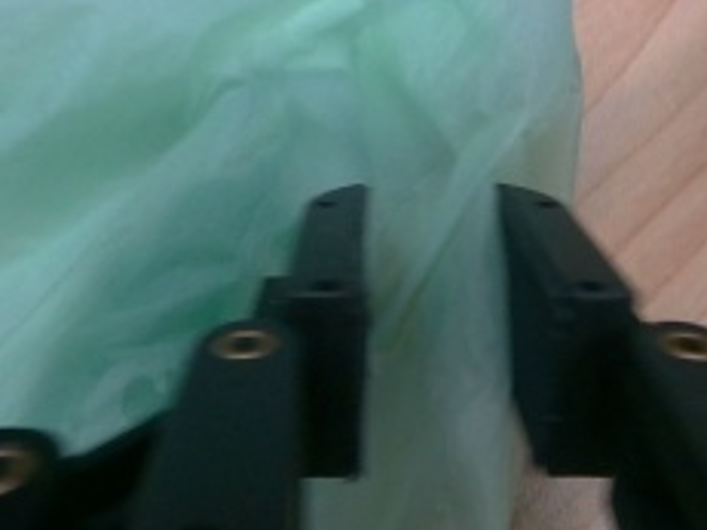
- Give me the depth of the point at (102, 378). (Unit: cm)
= 10.2
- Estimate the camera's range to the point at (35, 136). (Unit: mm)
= 118
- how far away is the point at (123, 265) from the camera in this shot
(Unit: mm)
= 107
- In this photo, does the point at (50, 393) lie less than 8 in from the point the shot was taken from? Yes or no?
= yes
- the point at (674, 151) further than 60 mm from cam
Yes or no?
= yes
